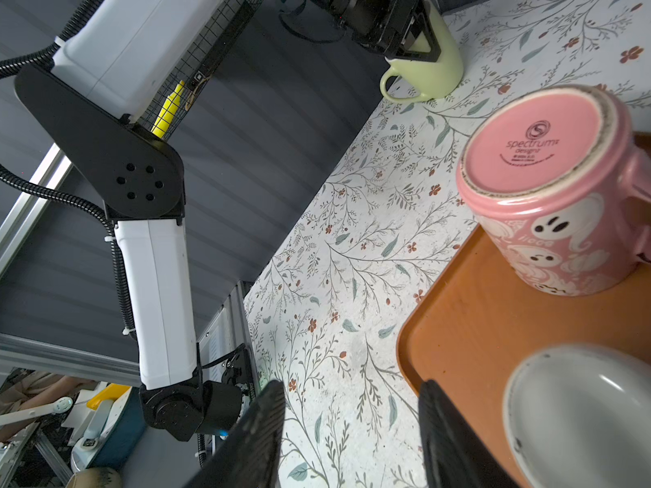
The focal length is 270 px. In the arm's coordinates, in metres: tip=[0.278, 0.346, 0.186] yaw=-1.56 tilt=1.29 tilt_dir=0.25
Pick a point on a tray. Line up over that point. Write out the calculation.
Tray: at (525, 330)
Where the gripper would land: (508, 447)
Offset right in the image ≈ 0.041 m
Offset up in the image ≈ 0.067 m
Image right, in the arm's axes = (cos(yaw), sin(yaw)) = (cos(-1.56), sin(-1.56)) = (0.011, -1.000)
Image up, in the arm's axes = (-sin(yaw), cos(yaw)) = (1.000, 0.011)
Move = offset right × image right + offset up × image up = 0.041 × (0.011, -1.000) + 0.067 × (1.000, 0.011) = (0.067, -0.040) m
Target = tip + move = (0.278, 0.346) + (0.067, -0.040) = (0.345, 0.306) m
Length of the move = √(0.067² + (-0.040)²) = 0.078 m
Lined up already (within 0.02 m)? 0.078 ≥ 0.02, so no
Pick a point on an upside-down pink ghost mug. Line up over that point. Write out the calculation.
Upside-down pink ghost mug: at (546, 190)
Where the gripper would land: (508, 447)
Offset right in the image ≈ 0.087 m
Offset up in the image ≈ 0.079 m
Image right, in the arm's axes = (cos(yaw), sin(yaw)) = (cos(-1.56), sin(-1.56)) = (0.011, -1.000)
Image up, in the arm's axes = (-sin(yaw), cos(yaw)) = (1.000, 0.011)
Move = offset right × image right + offset up × image up = 0.087 × (0.011, -1.000) + 0.079 × (1.000, 0.011) = (0.080, -0.086) m
Target = tip + move = (0.278, 0.346) + (0.080, -0.086) = (0.358, 0.260) m
Length of the move = √(0.080² + (-0.086)²) = 0.117 m
Lined up already (within 0.02 m)? 0.117 ≥ 0.02, so no
